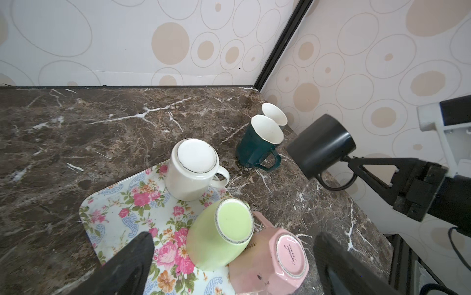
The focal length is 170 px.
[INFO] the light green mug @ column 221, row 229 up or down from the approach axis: down
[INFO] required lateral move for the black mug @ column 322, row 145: right
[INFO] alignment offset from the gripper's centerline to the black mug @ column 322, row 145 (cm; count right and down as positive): (14.4, 3.0)
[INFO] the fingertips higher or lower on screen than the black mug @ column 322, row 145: lower
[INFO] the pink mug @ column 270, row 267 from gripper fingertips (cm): 14.7
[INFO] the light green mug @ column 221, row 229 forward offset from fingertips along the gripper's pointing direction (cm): 7.6
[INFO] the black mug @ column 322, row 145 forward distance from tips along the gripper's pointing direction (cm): 17.5
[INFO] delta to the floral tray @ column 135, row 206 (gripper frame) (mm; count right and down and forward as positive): (-162, 115, 138)
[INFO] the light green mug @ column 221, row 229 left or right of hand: left
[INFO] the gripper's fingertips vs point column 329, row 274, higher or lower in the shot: higher
